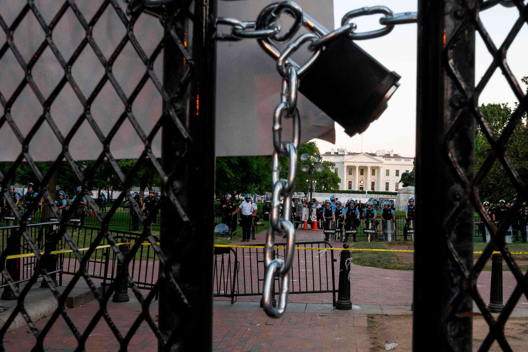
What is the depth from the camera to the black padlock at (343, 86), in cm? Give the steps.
Edge pixels: (317, 58), (383, 111)
True size across the line of sight ~ 19.6 cm
Apparent size = sqrt((383 - 317)**2 + (111 - 58)**2) = 85 px
Focal length ~ 490 px
Distance from the camera = focal length * true size / apparent size = 490 * 19.6 / 85 = 113.0 cm
